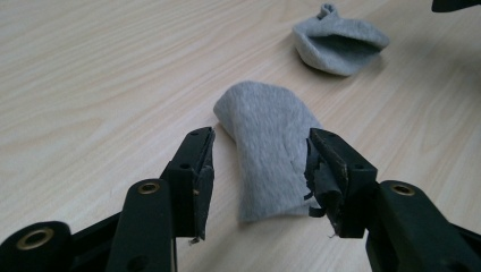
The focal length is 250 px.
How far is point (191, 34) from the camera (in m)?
0.230
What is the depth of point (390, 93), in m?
0.220
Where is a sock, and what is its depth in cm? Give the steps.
Position in the image: (338, 42)
Opposite edges: (299, 24), (370, 59)
Apparent size = √((370 − 299)² + (59 − 24)²) = 79 px
Real size ≈ 7.5 cm
Depth = focal length × real size ÷ apparent size = 250 × 7.5 ÷ 79 = 23.7 cm
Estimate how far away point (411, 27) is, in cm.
29.5
